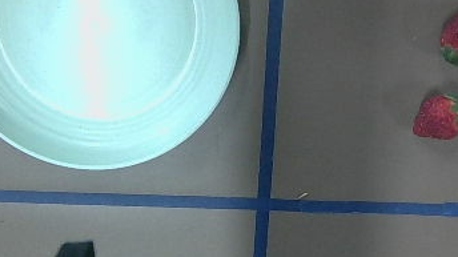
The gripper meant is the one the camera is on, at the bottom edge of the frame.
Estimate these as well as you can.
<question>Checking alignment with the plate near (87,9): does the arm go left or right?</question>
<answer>Left, that's it.</answer>
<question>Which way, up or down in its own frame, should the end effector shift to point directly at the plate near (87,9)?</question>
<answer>The gripper should go up.</answer>
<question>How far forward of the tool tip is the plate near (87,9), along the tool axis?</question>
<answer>Approx. 27.5 centimeters.</answer>
